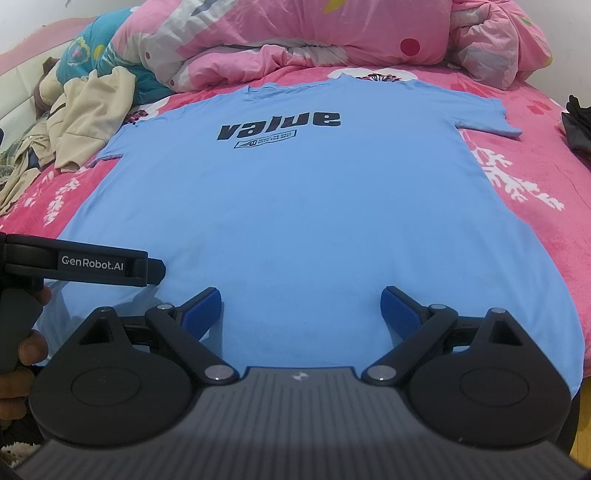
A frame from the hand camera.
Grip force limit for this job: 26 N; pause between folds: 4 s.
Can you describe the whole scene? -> A light blue T-shirt with dark lettering is spread flat on a bed with a pink cover, and a bunched-up, mostly pink quilt lies behind it. Beige clothing is piled on the left. Black grippers with blue pads are in the foreground, and a hand is partly visible at the left edge.
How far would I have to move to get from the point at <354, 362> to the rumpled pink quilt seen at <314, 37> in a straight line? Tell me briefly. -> Straight line: 25.7 inches.
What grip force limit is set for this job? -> The grip force limit is 26 N.
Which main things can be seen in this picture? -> T-shirt, quilt, pink bed cover, beige clothing, grippers, part of a hand
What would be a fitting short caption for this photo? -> T-shirt laid out on a bed
